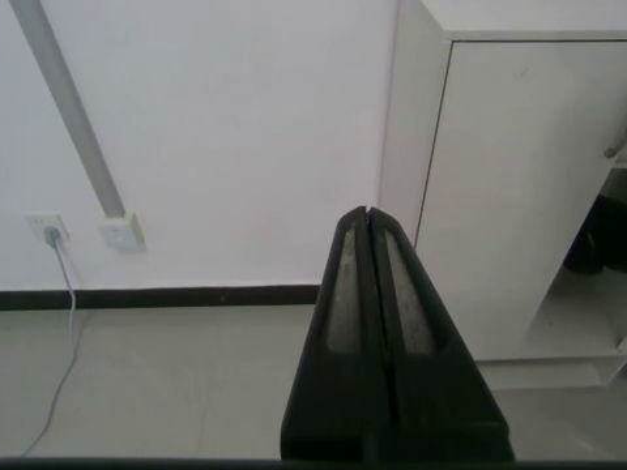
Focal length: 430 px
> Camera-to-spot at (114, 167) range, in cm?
86.2 cm
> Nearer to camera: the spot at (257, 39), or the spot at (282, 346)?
the spot at (257, 39)
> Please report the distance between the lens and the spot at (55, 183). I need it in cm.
88.8 cm
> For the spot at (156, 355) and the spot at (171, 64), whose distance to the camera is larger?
the spot at (156, 355)
